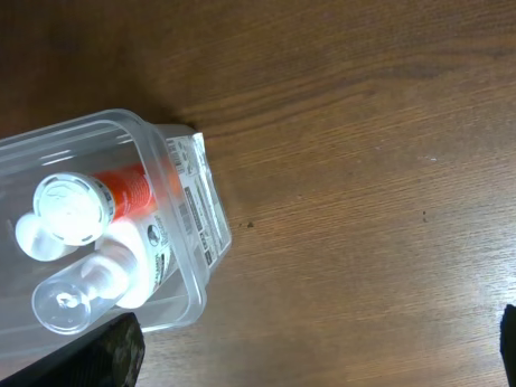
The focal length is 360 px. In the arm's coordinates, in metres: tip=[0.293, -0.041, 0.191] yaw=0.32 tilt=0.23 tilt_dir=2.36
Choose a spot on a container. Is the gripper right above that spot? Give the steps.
Container: pixel (193, 201)
Going straight down, the gripper lands at: (334, 188)
Error right in the picture ≈ -0.093 m
Error up in the picture ≈ 0.000 m
Picture right, in the arm's axes = (cos(yaw), sin(yaw)) = (cos(0.32), sin(0.32)) = (0.949, 0.315)
Picture up, in the arm's axes = (-sin(yaw), cos(yaw)) = (-0.315, 0.949)
Move = error right · picture right + error up · picture up = -0.093 · (0.949, 0.315) + 0.000 · (-0.315, 0.949) = (-0.088, -0.029) m
New position = tip + move = (0.293, -0.041) + (-0.088, -0.029) = (0.205, -0.070) m
Distance to move = √((-0.088)² + (-0.029)²) = 0.093 m
Lined up (within 0.02 m)? 0.093 ≥ 0.02, so no
